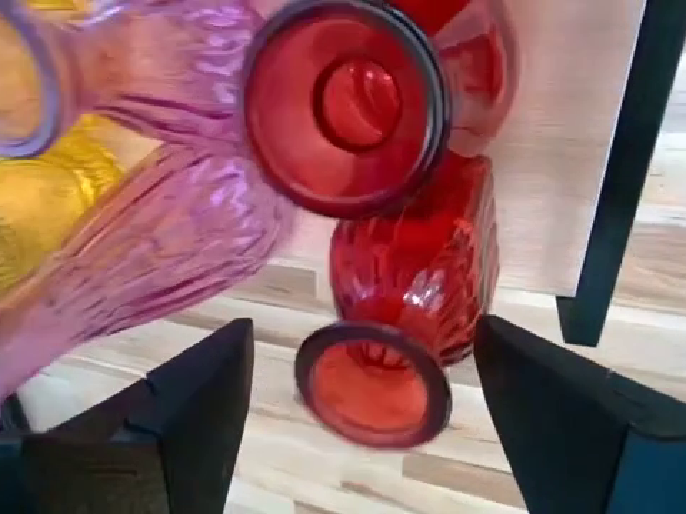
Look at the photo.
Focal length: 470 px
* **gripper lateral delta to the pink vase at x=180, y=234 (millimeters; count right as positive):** -60
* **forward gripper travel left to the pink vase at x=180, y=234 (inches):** 2.3
